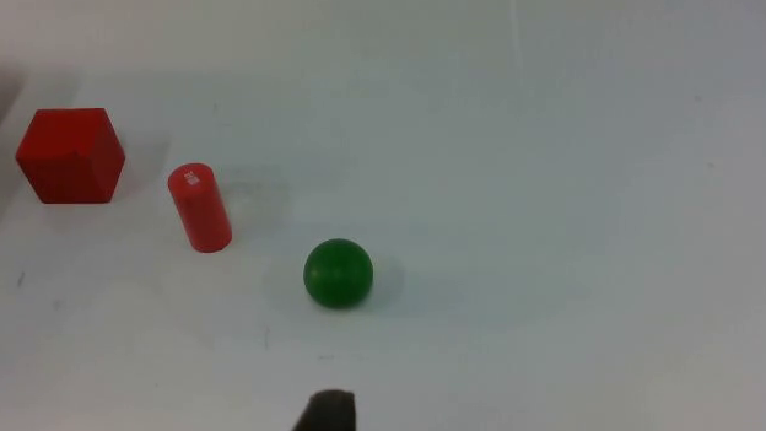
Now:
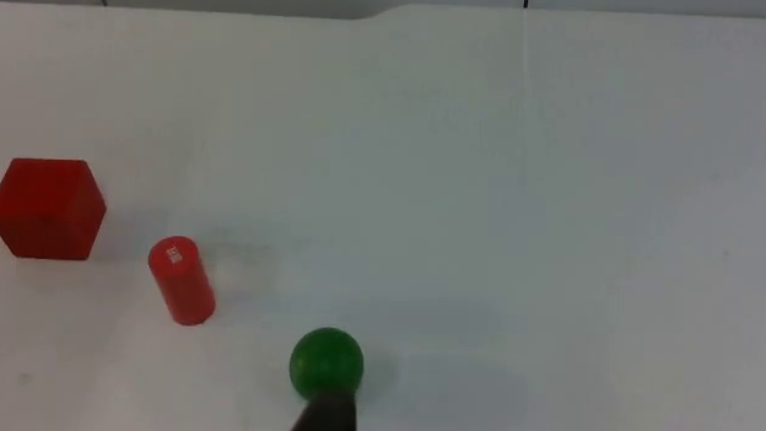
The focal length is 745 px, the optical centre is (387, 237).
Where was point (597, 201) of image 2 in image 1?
[587, 127]
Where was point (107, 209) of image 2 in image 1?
[126, 159]
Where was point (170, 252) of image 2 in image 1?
[187, 176]
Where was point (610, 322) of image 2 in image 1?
[604, 229]
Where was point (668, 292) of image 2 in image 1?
[658, 201]
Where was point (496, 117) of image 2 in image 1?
[488, 61]
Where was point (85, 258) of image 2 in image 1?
[107, 201]
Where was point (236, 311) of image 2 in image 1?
[251, 238]
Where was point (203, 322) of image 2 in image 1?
[221, 249]
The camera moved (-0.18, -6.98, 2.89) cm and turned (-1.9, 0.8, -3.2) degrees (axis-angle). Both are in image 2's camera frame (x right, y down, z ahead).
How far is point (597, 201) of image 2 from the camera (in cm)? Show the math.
In image 1: (587, 127)
Lens distortion: small
Corrected for the turn = (587, 127) rotated by (1.9, -0.8, 3.2) degrees = (583, 113)
Shift in y = 113 - 201 = -88 px
Pixels from centre = 113 - 237 = -124 px
Depth = (focal length * move down - pixels from centre * move ahead) / shift = (745 * (-6.98) - (-124) * 2.89) / (-88) = (-5200.1 - (-358.36)) / (-88) = -4841.74 / (-88) = 55.0 cm
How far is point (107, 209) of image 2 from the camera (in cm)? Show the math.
In image 1: (126, 159)
Lens distortion: small
Corrected for the turn = (126, 159) rotated by (1.9, -0.8, 3.2) degrees = (119, 119)
Shift in y = 119 - 209 = -90 px
Pixels from centre = 119 - 237 = -118 px
Depth = (focal length * move down - pixels from centre * move ahead) / shift = (745 * (-6.98) - (-118) * 2.89) / (-90) = (-5200.1 - (-341.02)) / (-90) = -4859.08 / (-90) = 54.0 cm
